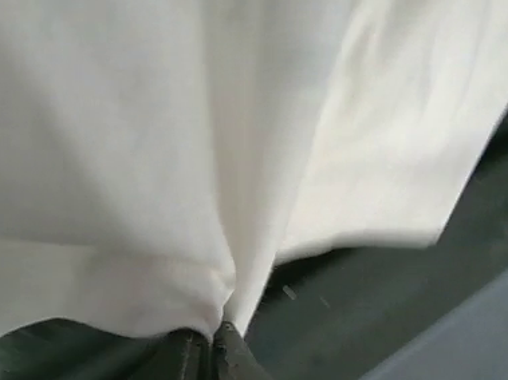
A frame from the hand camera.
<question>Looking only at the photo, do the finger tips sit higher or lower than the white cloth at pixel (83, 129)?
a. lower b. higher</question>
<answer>a</answer>
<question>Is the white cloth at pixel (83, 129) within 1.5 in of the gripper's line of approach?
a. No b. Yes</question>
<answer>a</answer>
